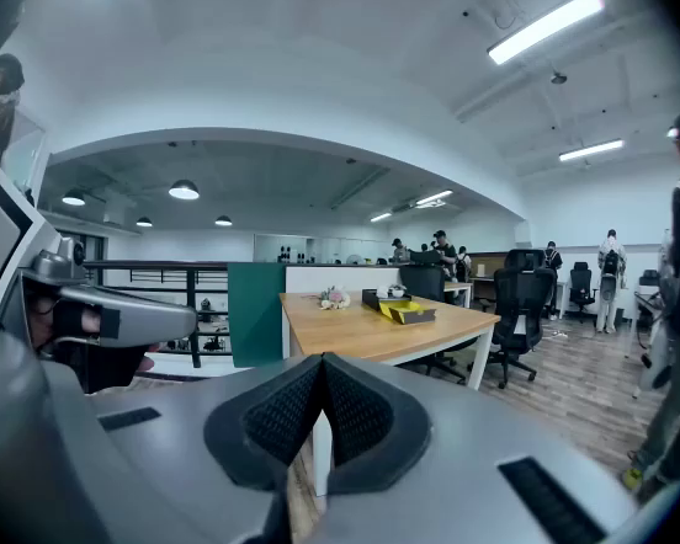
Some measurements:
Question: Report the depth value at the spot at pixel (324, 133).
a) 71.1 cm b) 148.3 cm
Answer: b

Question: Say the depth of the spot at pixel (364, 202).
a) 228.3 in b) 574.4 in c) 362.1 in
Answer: a

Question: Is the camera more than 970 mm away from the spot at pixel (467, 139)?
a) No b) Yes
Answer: b

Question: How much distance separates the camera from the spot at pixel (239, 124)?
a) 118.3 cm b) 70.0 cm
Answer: a

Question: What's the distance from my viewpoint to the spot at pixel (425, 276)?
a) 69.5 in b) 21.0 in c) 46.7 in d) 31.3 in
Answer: a

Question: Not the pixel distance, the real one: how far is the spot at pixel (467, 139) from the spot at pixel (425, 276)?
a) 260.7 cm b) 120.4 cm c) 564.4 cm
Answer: a

